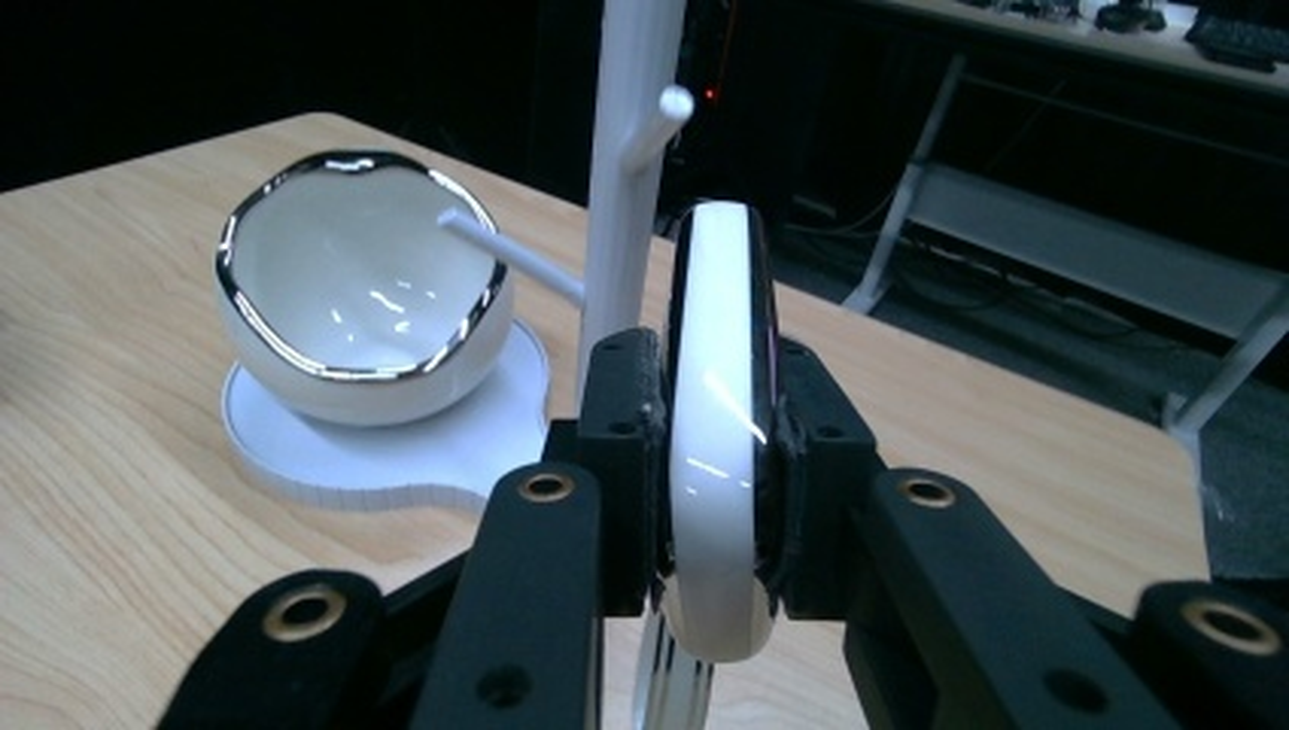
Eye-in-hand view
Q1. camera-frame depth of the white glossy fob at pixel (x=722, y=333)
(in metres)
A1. 0.092

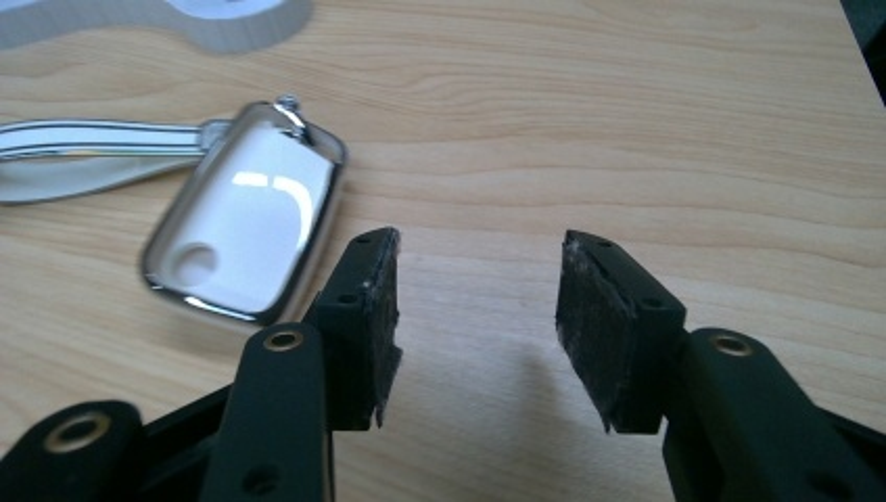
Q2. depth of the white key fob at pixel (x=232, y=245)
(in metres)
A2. 0.122

